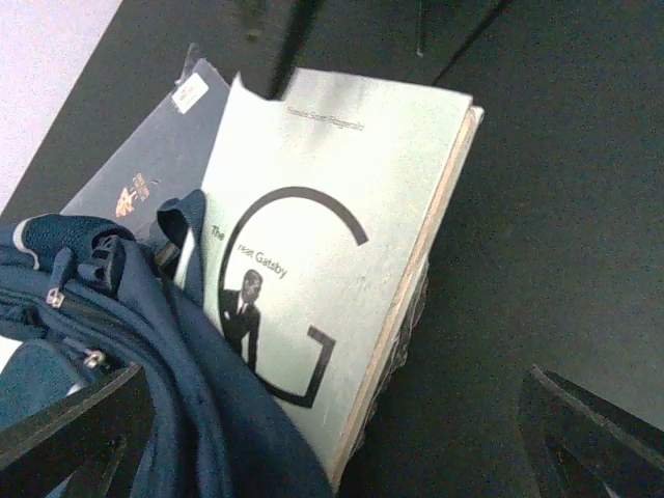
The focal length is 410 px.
Hey, can you tell me whether the bag located at <88, 303> is closer to the camera or farther from it than the barcode sticker?

closer

Toward which side of the frame must the barcode sticker be moved to get to the bag located at <88, 303>? Say left or right.

left

Starting at the bag located at <88, 303> in the picture, would you move down or up to reach the barcode sticker?

up

